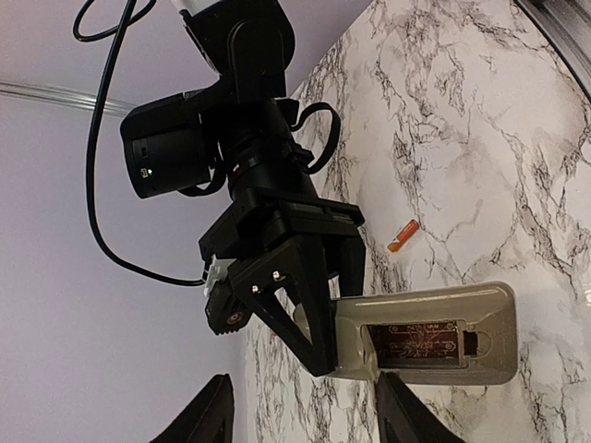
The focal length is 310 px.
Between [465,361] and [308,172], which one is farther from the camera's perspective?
[308,172]

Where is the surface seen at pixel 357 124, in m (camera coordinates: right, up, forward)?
(0.083, 0.153, 0.437)

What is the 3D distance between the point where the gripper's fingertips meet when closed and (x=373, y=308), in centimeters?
6.9

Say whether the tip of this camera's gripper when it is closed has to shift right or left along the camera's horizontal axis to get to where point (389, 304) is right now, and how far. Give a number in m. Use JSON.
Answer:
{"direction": "right", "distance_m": 0.042}

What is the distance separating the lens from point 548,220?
0.188 meters

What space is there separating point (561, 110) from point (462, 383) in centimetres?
22.6

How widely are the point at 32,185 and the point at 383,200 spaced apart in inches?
30.14

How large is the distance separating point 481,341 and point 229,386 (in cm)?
10.5

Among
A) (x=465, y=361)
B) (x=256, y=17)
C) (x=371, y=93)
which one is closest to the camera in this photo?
(x=465, y=361)

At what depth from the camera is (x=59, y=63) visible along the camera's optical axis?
541mm

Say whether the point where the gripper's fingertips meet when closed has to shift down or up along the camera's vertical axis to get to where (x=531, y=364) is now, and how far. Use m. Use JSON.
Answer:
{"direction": "down", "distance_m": 0.051}

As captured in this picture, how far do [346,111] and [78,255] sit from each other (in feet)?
2.062

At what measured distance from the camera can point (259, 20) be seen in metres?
0.151

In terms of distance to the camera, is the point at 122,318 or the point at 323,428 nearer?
the point at 323,428

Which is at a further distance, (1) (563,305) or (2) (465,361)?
(1) (563,305)

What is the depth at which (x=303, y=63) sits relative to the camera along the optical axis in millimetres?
619

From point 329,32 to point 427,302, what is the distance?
23.24 inches

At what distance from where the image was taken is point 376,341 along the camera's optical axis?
152mm

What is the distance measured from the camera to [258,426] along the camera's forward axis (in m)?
0.545

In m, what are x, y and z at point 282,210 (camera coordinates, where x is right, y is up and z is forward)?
(-0.010, 0.009, 0.163)

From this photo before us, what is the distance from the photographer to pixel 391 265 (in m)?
0.337

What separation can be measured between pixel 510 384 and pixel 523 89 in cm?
25.3

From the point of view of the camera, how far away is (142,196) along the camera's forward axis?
8.21 inches

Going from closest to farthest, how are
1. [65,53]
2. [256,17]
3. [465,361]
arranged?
[465,361] → [256,17] → [65,53]

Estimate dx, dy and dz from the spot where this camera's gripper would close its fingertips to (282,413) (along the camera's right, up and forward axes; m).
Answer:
(-0.034, -0.269, 0.385)

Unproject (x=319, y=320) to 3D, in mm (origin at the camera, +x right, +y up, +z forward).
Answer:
(10, -49, 159)

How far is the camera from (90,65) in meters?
0.575
